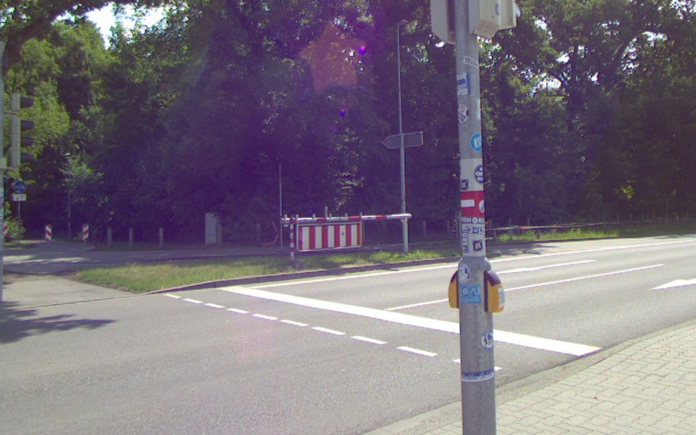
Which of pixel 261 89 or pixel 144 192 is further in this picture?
pixel 144 192

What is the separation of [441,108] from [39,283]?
23.2m

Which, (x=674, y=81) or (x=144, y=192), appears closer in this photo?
(x=144, y=192)

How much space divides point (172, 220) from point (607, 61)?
3733cm

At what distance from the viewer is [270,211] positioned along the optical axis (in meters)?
27.9

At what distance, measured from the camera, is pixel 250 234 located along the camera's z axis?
27412 millimetres

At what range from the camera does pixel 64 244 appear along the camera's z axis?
91.9ft

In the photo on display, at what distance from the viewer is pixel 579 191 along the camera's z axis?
45481mm

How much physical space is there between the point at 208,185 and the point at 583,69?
41.8 metres

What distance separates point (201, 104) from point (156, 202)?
35.3 ft

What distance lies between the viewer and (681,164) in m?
52.5

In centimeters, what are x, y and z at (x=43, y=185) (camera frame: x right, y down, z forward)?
(-2411, -242, 4818)

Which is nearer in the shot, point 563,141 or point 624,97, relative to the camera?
point 624,97

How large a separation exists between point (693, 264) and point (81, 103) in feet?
154

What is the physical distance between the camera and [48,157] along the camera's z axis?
44.5m

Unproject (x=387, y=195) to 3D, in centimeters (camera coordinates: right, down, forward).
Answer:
(193, -104, 3116)

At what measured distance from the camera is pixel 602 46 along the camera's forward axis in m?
49.9

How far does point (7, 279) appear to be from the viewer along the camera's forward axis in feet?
40.2

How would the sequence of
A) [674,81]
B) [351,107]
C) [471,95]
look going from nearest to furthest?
[351,107] < [471,95] < [674,81]

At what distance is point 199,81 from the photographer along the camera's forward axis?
27.1 m

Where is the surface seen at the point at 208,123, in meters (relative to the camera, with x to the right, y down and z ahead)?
(-5.61, -3.62, 24.62)

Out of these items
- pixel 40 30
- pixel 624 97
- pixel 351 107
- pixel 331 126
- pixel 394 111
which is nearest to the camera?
pixel 40 30

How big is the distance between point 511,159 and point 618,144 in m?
10.8
